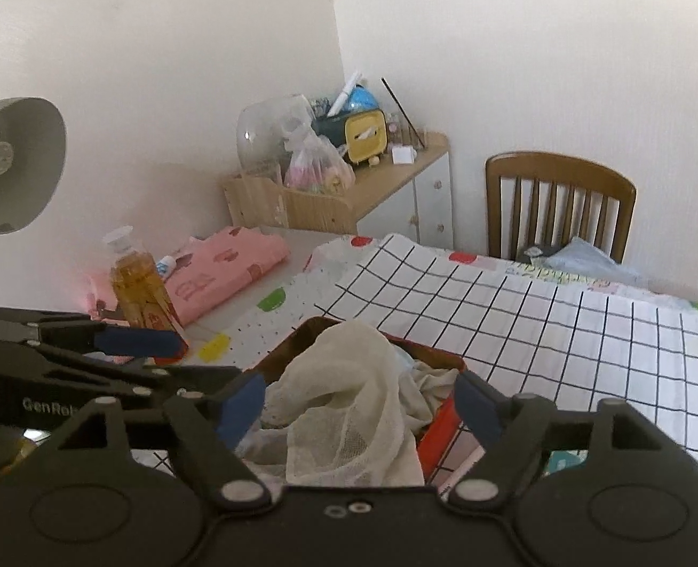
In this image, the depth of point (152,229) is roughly 0.756 metres.
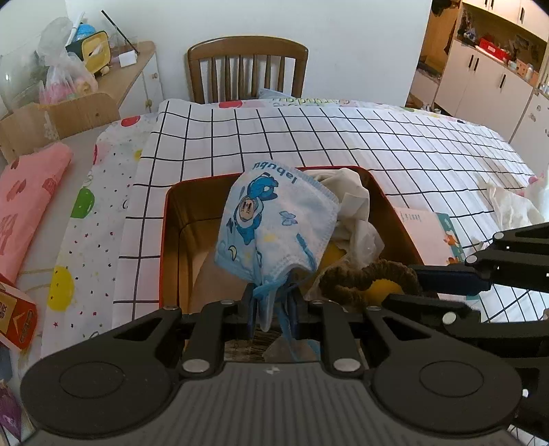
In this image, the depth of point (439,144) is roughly 0.397 metres.
